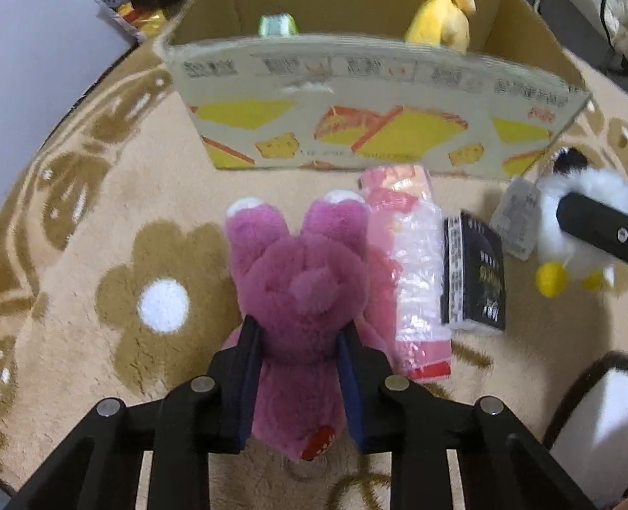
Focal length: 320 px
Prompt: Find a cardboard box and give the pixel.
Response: (355, 114)

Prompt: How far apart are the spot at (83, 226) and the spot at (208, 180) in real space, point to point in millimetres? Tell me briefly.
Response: The real-world distance between the spot at (83, 226) and the spot at (208, 180) is approximately 113 mm.

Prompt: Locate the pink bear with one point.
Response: (298, 288)

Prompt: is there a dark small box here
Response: yes

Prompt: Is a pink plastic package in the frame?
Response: yes

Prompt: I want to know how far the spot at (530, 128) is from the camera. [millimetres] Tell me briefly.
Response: The z-distance from the camera to the spot at (530, 128) is 154 mm.

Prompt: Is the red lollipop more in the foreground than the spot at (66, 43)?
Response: This photo doesn't show any red lollipop.

